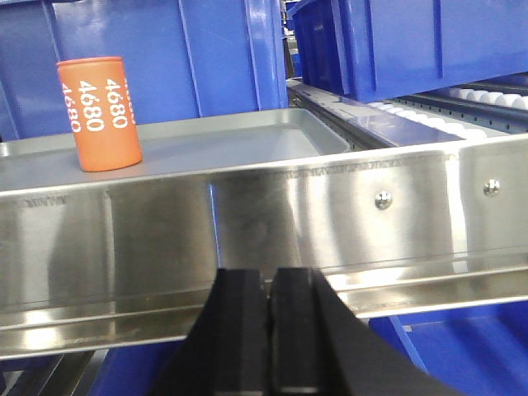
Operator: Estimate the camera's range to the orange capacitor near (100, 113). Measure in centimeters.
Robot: ~29.7 cm
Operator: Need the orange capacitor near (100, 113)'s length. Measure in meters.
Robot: ~0.081 m
